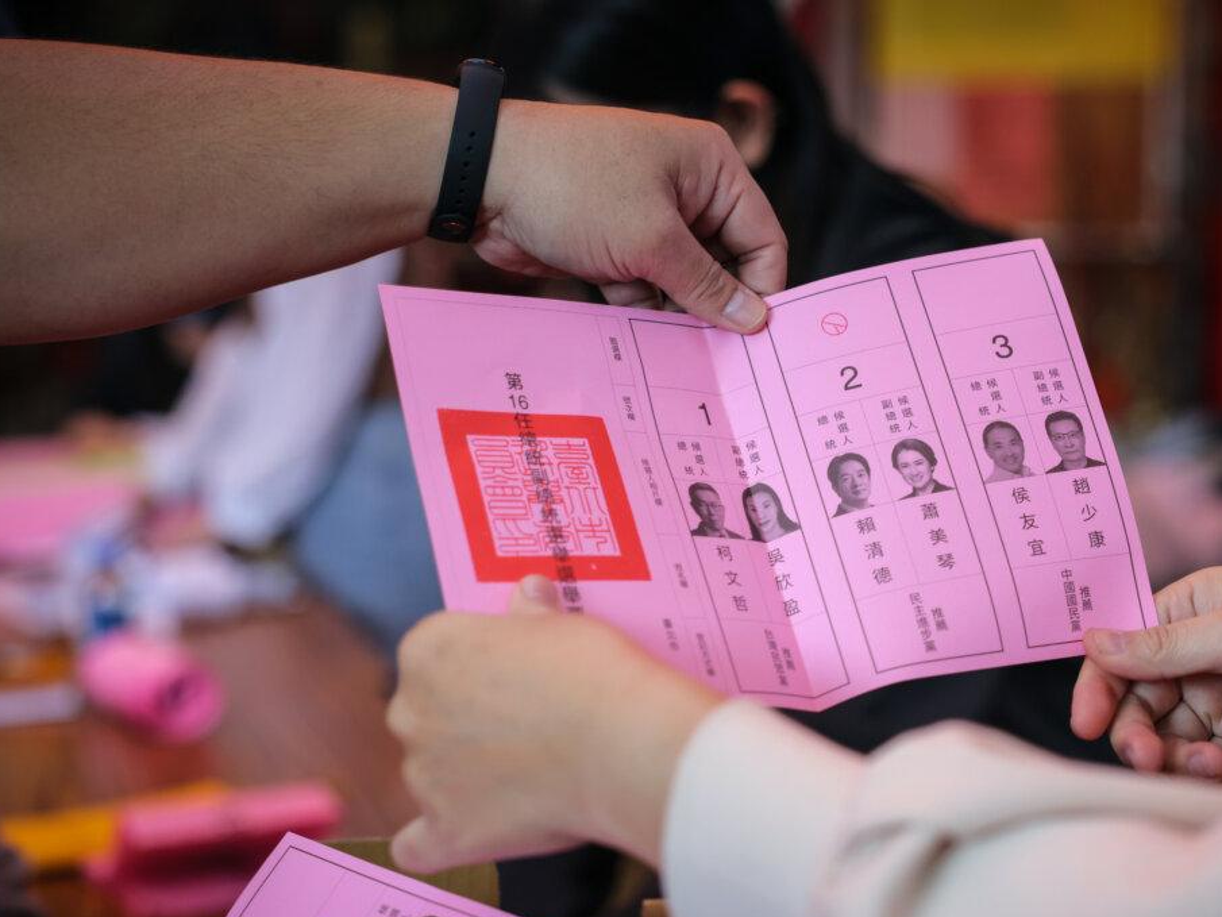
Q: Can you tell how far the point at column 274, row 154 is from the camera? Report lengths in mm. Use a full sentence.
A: From where the picture was taken, the point at column 274, row 154 is about 608mm away.
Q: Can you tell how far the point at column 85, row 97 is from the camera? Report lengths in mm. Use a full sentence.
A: From where the picture was taken, the point at column 85, row 97 is about 598mm away.
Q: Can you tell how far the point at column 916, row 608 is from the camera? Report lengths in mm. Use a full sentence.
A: From where the picture was taken, the point at column 916, row 608 is about 598mm away.
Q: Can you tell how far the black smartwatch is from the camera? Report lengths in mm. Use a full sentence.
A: From where the picture was taken, the black smartwatch is about 618mm away.
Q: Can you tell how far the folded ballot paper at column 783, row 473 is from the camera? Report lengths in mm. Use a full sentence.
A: From where the picture was taken, the folded ballot paper at column 783, row 473 is about 614mm away.
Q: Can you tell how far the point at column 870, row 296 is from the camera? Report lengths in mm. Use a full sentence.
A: From where the picture was taken, the point at column 870, row 296 is about 623mm away.
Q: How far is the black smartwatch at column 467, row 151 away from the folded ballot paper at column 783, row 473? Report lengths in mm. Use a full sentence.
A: The 3D distance between the black smartwatch at column 467, row 151 and the folded ballot paper at column 783, row 473 comes to 150mm.
